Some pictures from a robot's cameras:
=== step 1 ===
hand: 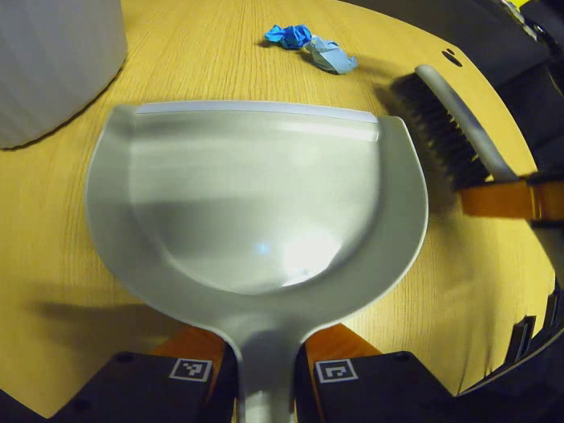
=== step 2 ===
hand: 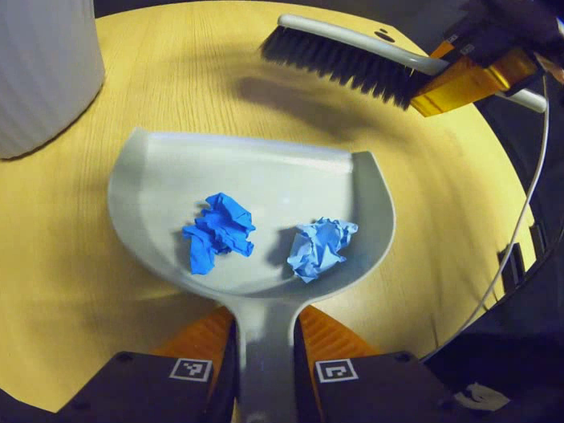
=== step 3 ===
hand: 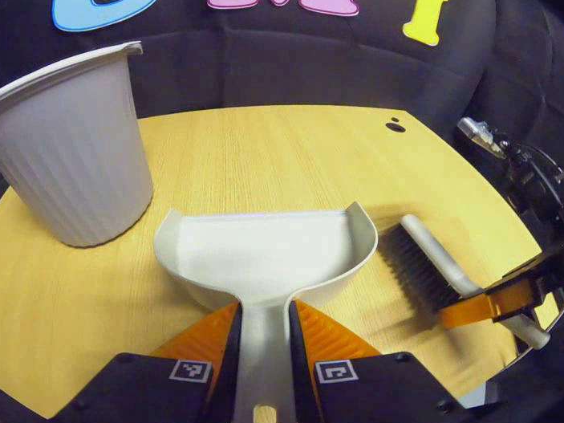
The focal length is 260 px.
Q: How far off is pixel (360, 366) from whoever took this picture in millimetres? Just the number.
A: 71
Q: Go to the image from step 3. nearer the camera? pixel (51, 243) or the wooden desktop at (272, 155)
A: pixel (51, 243)
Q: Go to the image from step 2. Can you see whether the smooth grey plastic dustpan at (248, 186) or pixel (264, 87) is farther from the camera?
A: pixel (264, 87)
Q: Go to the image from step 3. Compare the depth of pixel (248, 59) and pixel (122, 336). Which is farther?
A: pixel (248, 59)
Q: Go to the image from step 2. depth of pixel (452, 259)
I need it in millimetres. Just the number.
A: 221
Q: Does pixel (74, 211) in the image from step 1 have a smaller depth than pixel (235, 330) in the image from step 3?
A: No
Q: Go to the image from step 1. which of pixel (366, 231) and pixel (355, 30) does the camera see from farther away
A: pixel (355, 30)
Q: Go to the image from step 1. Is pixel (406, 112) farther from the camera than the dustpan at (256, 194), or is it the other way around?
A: pixel (406, 112)
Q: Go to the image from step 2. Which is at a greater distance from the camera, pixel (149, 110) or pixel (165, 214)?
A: pixel (149, 110)
